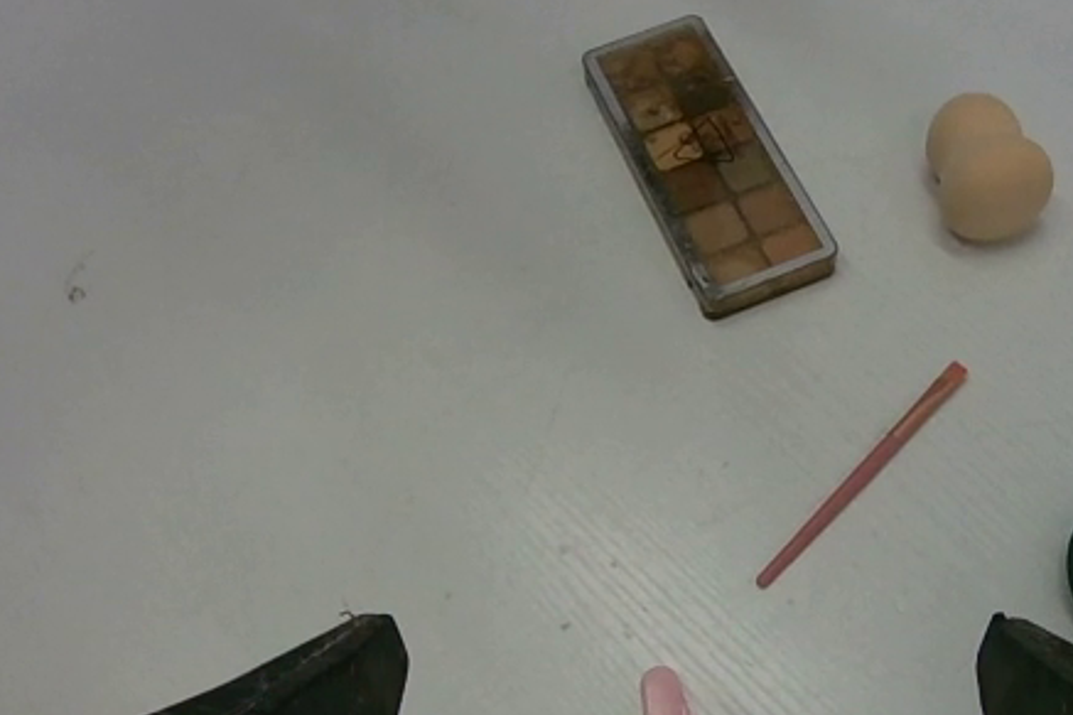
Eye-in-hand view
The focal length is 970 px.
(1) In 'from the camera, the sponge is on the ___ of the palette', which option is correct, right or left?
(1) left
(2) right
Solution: 2
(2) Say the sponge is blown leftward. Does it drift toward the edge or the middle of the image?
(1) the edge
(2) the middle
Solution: 2
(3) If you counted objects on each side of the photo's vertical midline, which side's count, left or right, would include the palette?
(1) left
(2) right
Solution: 2
